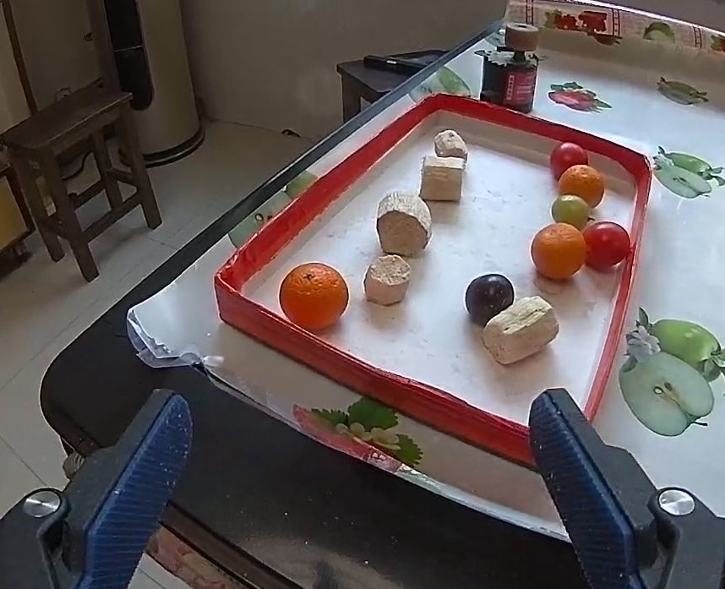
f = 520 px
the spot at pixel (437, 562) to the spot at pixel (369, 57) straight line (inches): 56
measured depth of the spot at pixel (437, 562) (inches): 7
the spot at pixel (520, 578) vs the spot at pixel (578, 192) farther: spot at pixel (578, 192)
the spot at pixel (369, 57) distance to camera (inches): 54
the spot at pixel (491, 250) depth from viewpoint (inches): 13
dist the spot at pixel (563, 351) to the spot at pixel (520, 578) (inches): 5
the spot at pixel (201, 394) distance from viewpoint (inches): 10
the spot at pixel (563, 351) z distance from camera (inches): 11
